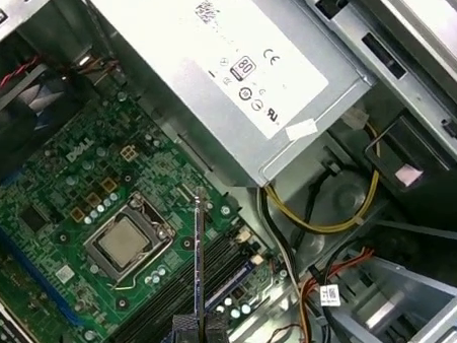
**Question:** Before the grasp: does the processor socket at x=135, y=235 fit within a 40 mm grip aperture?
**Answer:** no

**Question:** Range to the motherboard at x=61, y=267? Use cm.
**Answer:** 34.3 cm

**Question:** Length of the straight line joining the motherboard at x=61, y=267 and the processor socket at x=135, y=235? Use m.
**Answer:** 0.070 m

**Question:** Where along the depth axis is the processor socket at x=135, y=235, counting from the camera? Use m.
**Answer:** 0.338 m

